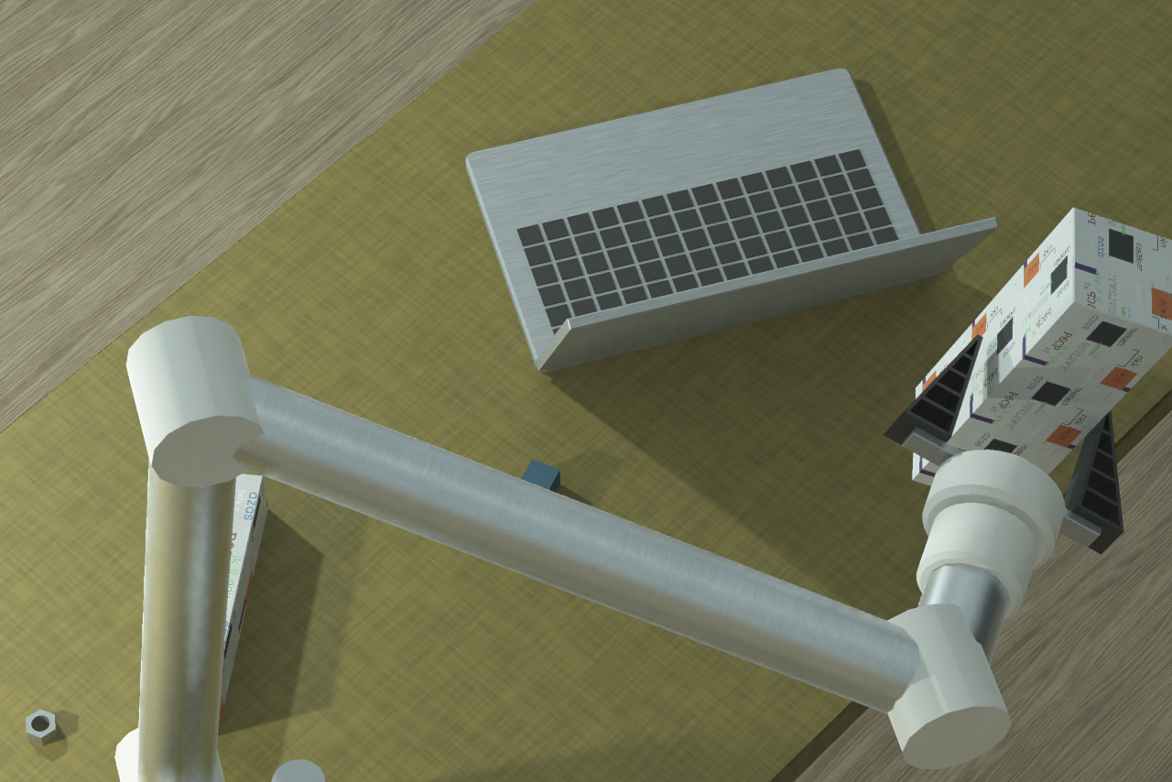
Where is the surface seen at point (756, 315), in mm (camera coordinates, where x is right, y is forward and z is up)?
(121, 2536, 54)

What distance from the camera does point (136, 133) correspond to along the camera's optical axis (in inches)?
139.26

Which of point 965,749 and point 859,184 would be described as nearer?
point 965,749

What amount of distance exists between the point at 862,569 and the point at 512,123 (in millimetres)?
468

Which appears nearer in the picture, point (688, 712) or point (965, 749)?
point (965, 749)

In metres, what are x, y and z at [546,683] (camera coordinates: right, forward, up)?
(-0.027, 2.389, -0.196)

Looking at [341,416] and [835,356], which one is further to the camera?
[835,356]

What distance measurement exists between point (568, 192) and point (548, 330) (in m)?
0.126

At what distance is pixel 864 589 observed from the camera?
243.0cm

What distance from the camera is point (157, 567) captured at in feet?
6.573

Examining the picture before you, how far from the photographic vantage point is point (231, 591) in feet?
7.826

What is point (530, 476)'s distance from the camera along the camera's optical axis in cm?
246.5

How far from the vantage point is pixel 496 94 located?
2691 mm

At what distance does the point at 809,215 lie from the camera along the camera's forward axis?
8.545ft

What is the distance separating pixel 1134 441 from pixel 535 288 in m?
0.441

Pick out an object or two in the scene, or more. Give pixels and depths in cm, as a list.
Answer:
- laptop (702, 219): 260.4 cm

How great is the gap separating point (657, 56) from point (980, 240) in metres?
0.380

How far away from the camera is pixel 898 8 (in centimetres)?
273.7
